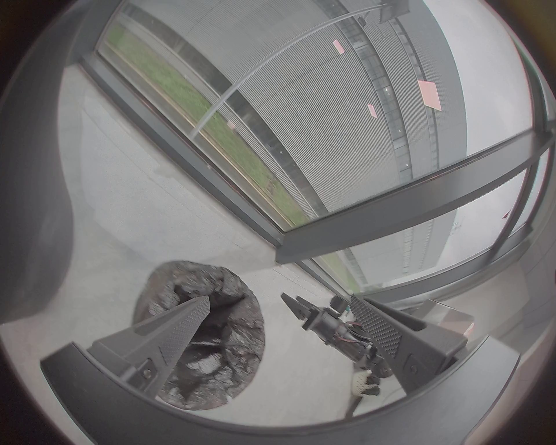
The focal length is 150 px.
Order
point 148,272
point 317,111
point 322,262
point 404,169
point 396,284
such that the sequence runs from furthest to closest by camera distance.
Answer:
point 396,284 > point 322,262 > point 404,169 > point 317,111 > point 148,272

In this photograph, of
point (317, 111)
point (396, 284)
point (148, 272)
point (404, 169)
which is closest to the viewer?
point (148, 272)

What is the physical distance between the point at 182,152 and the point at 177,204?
0.195 m

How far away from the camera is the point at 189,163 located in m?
0.476

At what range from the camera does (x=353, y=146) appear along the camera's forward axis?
0.461m

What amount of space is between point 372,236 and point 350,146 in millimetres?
354

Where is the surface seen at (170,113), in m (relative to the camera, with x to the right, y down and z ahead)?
(-0.398, -0.408, 0.406)

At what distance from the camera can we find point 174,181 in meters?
0.450

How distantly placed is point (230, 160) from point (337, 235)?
53.7 cm

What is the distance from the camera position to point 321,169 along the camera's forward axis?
1.793 feet

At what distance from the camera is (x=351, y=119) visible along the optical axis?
1.294 ft

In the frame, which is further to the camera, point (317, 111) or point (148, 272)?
point (317, 111)

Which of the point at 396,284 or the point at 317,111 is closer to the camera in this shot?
the point at 317,111

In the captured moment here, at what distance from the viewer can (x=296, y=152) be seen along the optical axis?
20.02 inches

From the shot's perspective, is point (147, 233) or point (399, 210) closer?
point (147, 233)

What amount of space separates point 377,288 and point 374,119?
173.7 cm

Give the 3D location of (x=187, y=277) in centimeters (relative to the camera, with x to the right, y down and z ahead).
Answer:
(-13.0, 7.9, 19.0)

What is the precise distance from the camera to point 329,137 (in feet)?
1.478

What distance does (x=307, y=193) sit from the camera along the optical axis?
2.085 ft

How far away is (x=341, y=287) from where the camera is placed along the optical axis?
1.406m

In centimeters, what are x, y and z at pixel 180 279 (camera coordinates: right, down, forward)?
(-13.7, 8.0, 18.1)

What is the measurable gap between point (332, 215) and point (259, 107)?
543 mm

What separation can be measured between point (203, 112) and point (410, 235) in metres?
1.258
